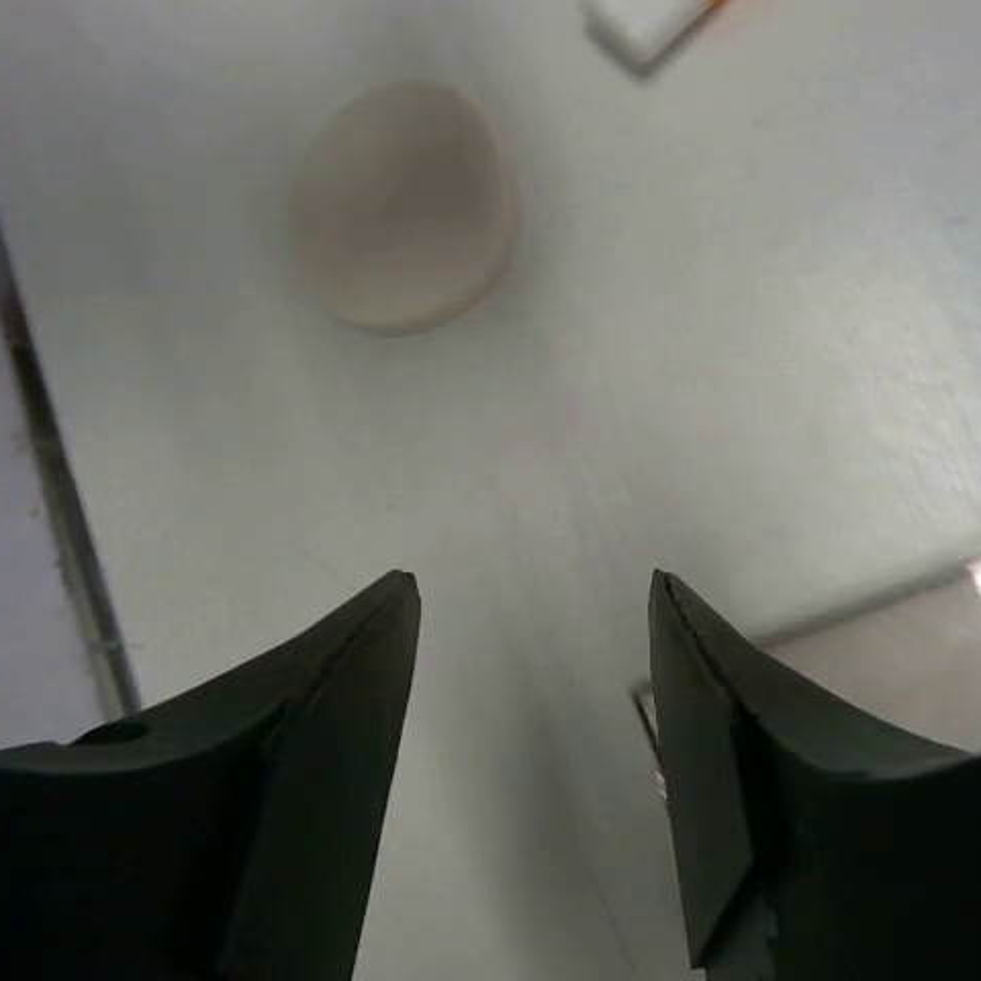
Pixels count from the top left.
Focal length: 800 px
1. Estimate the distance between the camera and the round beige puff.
10.9 inches
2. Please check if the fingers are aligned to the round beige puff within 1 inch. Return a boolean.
false
